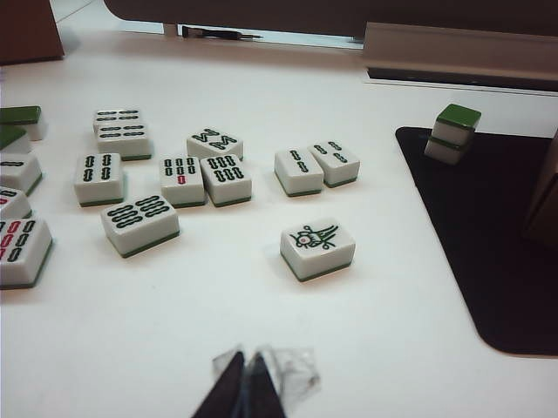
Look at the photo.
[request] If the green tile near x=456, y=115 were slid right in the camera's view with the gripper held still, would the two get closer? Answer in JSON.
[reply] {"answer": "no"}
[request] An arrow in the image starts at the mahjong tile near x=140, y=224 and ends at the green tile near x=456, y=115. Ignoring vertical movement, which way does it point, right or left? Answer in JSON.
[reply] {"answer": "right"}
